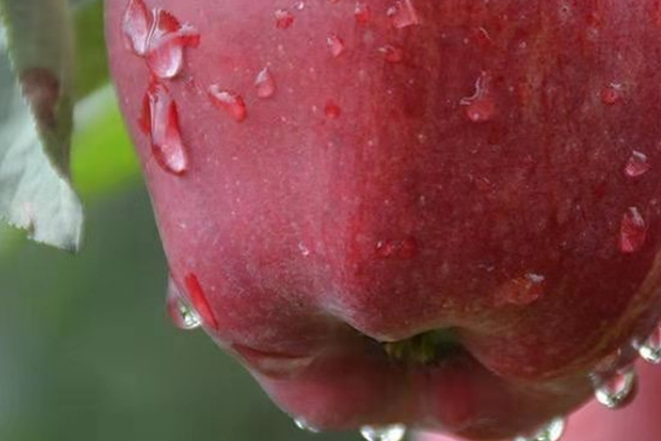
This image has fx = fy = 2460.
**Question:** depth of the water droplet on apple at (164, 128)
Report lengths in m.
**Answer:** 0.281m.

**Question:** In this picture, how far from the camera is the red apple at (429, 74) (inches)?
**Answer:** 10.5in.

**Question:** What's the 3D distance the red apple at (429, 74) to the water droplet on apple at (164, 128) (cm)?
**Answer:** 3.3cm.

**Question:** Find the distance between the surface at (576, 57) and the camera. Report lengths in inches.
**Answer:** 10.6in.

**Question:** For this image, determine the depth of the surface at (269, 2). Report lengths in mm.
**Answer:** 273mm.

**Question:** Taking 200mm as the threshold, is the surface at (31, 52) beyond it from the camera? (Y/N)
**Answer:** Y.

